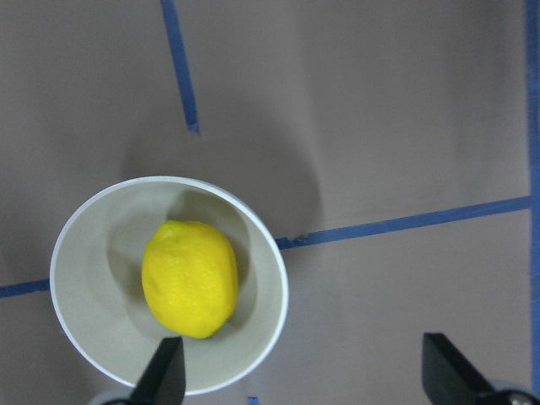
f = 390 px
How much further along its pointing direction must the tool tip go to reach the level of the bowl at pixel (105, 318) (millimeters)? 117 mm
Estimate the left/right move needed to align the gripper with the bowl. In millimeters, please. left by 131 mm
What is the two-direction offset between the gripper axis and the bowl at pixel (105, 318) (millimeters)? left by 131 mm / down by 39 mm
